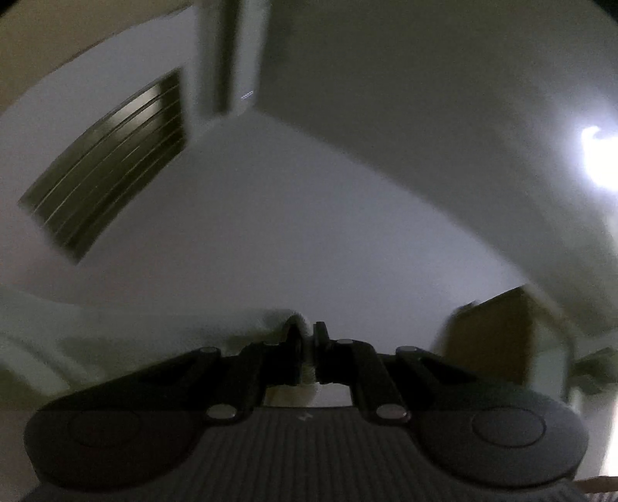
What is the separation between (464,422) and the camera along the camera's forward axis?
49 mm

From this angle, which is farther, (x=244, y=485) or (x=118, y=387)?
(x=118, y=387)

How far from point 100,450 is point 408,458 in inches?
2.36

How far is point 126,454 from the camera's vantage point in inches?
1.46

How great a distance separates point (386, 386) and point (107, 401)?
7.1cm

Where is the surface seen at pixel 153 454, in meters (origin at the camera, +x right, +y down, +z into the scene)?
(-0.030, 0.036, 0.039)

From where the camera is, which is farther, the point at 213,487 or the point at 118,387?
the point at 118,387

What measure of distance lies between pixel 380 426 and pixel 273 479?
2.5 centimetres

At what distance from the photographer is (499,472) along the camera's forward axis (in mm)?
34

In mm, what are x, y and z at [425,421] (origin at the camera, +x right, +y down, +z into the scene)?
(24, 34, 53)

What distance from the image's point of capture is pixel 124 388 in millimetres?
58

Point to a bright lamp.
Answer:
(599, 158)

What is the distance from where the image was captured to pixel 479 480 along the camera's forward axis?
34 millimetres

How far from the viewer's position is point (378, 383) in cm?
6.9

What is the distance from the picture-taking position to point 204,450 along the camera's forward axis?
4.4cm

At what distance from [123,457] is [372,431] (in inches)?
1.99

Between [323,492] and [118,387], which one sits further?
[118,387]

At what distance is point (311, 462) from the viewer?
0.142 ft
